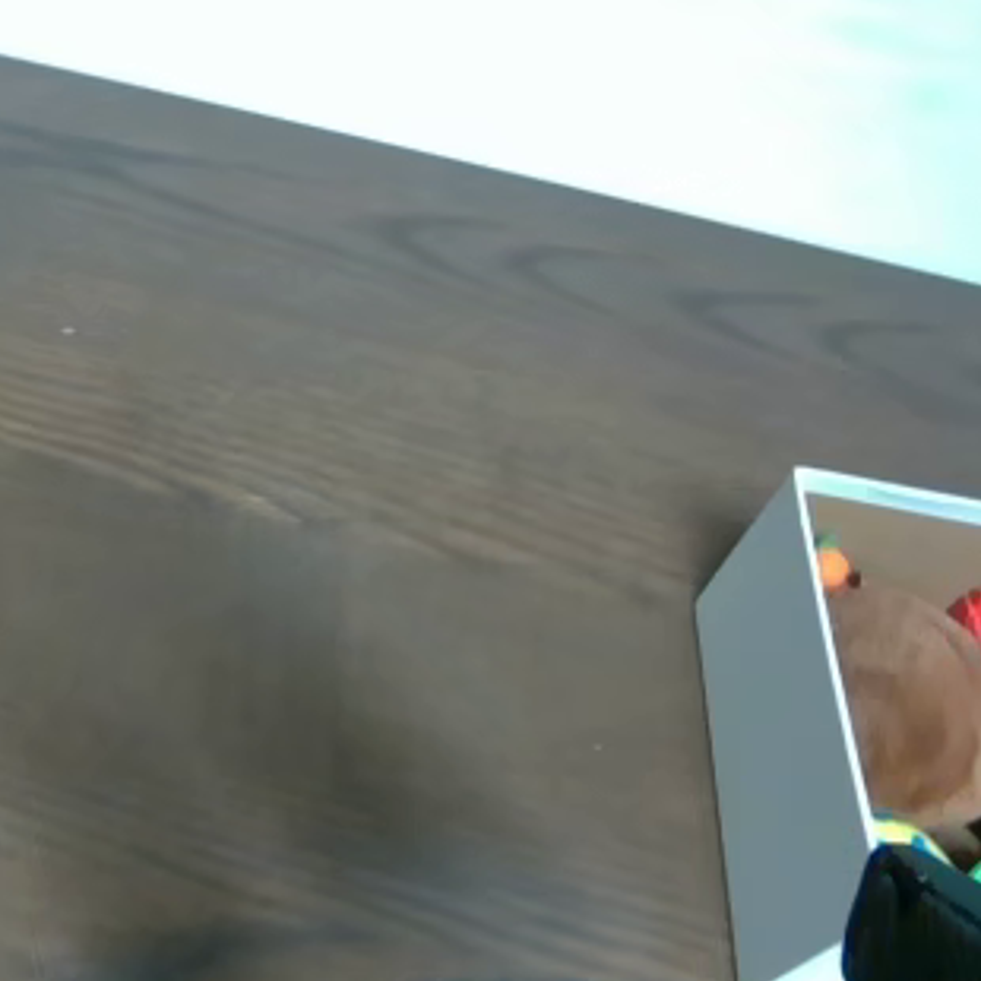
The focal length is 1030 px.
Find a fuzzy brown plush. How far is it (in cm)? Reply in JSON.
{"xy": [916, 662], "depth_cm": 38.2}
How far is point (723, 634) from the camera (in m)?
0.46
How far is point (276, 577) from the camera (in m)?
0.47
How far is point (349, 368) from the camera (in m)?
0.56
